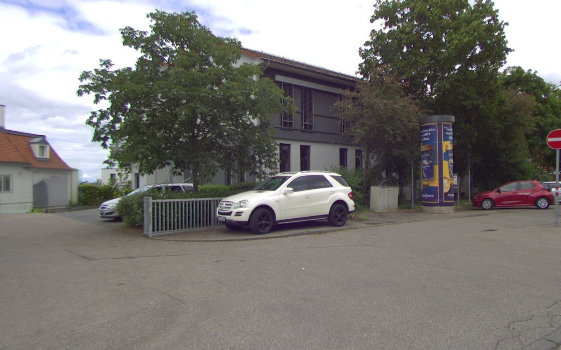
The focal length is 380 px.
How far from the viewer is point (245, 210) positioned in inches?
414

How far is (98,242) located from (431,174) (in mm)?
12962

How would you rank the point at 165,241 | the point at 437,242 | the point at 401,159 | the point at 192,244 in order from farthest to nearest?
the point at 401,159
the point at 165,241
the point at 192,244
the point at 437,242

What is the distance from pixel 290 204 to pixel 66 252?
578cm

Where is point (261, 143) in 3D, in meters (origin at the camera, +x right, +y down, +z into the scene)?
(-0.72, -1.16, 14.72)

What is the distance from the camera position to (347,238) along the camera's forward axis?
9754mm

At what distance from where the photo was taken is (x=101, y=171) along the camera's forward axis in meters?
64.3

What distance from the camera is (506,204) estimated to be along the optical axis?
63.4 feet

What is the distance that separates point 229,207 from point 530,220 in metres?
10.3

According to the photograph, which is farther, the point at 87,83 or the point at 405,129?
the point at 405,129

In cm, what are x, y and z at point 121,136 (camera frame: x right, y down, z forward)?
(-483, -113, 1199)

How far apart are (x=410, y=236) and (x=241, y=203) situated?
4.64m

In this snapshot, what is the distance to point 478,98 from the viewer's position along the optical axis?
19150 mm

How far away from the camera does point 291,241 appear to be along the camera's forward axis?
9.62 m

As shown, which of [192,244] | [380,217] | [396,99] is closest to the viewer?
[192,244]

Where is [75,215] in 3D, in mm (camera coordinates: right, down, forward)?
(-10214, 1960, 19747)

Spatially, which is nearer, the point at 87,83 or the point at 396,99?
the point at 87,83

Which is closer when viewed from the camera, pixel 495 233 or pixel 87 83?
pixel 495 233

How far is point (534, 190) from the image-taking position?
737 inches

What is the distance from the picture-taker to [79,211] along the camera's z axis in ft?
72.4

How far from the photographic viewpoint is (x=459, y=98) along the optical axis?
67.3ft

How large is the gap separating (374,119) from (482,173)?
14813 mm

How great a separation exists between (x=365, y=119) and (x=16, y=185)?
115 feet
